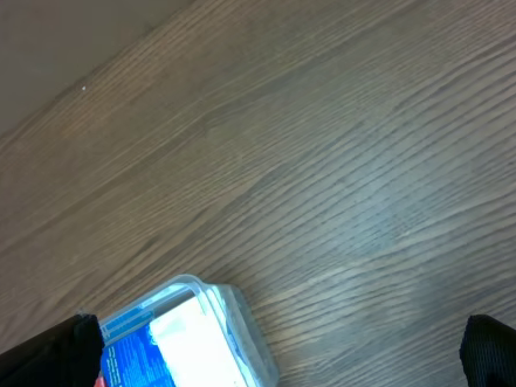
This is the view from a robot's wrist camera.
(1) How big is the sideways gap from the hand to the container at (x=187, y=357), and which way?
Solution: Close to 8 centimetres to the left.
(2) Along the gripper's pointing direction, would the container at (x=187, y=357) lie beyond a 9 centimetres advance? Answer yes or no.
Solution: Yes
